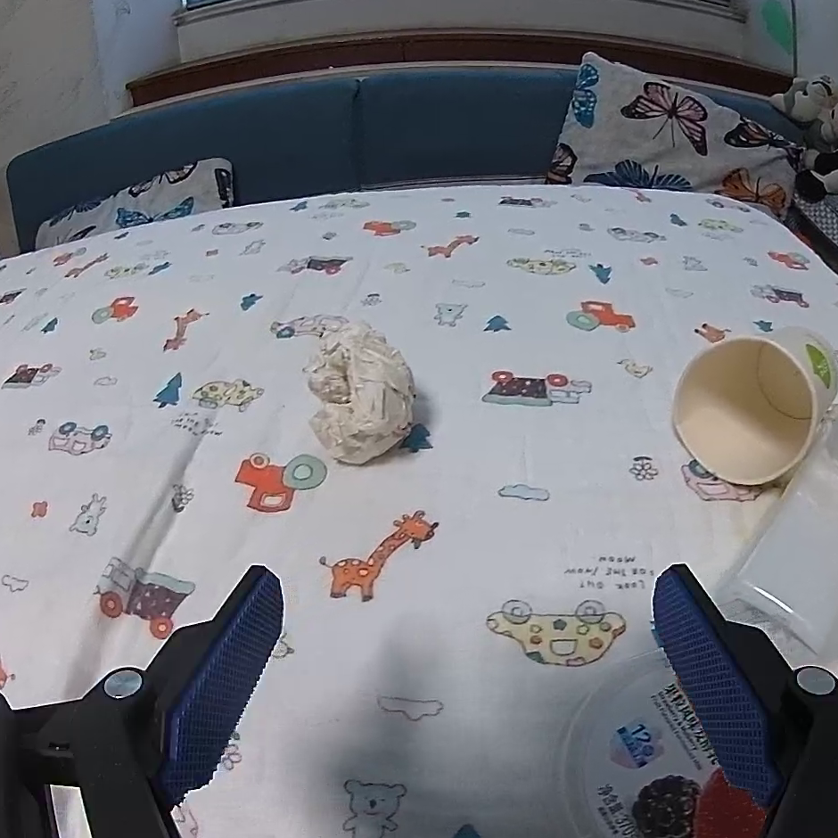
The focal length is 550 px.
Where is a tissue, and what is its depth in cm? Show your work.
Position in the image: (364, 385)
Edges: (313, 415), (407, 365)
Apparent size = √((407 − 313)² + (415 − 365)²) = 106 px
Real size ≈ 4.8 cm
Depth = focal length × real size ÷ apparent size = 550 × 4.8 ÷ 106 = 24.9 cm
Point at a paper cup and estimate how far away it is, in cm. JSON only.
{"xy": [755, 397], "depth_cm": 23.5}
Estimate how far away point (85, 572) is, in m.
0.205
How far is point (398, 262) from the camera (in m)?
0.402
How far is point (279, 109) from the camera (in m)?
1.064
